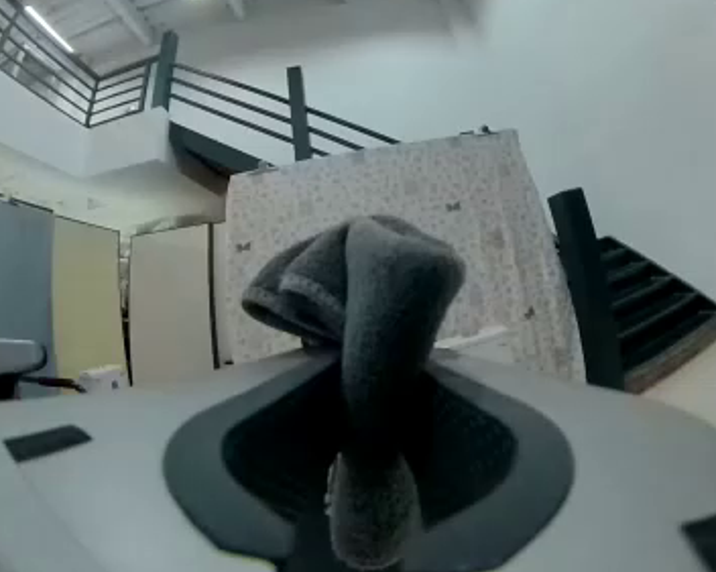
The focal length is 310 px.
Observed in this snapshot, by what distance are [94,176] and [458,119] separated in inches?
171.83

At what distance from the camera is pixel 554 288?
1.61 metres

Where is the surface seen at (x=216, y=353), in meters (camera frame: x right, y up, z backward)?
(-1.117, -0.575, -2.450)

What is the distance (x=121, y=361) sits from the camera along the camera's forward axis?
2193mm

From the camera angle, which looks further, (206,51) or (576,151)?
(206,51)

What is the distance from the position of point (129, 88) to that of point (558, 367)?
4.55 metres

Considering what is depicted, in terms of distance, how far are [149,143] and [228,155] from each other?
2.663ft

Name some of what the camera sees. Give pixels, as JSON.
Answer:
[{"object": "cloth", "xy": [356, 288]}]

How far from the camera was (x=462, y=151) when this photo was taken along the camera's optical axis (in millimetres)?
1621

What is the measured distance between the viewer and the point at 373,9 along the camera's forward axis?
340.8 centimetres

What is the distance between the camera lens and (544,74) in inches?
98.40

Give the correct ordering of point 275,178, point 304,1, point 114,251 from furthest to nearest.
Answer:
1. point 304,1
2. point 114,251
3. point 275,178

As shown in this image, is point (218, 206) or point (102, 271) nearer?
point (102, 271)

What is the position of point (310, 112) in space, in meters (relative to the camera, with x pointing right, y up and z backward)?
(-0.462, 1.542, -2.470)

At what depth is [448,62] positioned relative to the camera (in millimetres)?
3479

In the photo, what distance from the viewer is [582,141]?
2392mm

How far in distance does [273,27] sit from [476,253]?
4.44 meters

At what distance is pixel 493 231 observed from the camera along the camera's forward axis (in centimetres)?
164.0
